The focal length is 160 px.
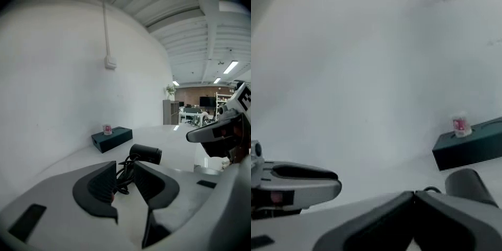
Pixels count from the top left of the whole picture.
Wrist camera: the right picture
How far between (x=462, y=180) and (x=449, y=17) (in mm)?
519

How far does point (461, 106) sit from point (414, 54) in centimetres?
25.4

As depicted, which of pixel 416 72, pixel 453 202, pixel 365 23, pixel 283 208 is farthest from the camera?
pixel 365 23

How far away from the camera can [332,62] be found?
744mm

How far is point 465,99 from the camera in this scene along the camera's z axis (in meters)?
0.480

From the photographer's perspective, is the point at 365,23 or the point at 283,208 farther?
the point at 365,23

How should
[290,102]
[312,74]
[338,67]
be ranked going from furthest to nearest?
1. [290,102]
2. [312,74]
3. [338,67]

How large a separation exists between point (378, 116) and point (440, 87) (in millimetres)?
286

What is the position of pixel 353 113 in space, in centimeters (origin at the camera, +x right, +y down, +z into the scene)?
(-10.7, -5.2, 74.2)

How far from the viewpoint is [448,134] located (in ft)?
1.648

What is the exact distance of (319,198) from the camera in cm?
19.1

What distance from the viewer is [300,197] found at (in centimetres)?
17.6

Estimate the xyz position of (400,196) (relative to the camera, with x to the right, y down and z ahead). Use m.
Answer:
(0.014, 0.046, 0.099)

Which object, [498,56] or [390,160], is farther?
[390,160]

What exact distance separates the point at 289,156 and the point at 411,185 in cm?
102.1

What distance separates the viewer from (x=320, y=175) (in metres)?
0.251

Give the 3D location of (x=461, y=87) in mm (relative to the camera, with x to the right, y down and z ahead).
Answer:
(283, -128, 478)

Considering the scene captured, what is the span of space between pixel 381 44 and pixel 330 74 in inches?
11.99

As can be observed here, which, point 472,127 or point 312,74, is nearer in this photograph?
point 472,127

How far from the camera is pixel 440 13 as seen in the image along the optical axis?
44.8 centimetres

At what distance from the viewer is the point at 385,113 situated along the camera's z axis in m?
0.655

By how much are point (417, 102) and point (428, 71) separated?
120 millimetres

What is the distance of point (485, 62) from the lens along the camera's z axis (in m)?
0.415
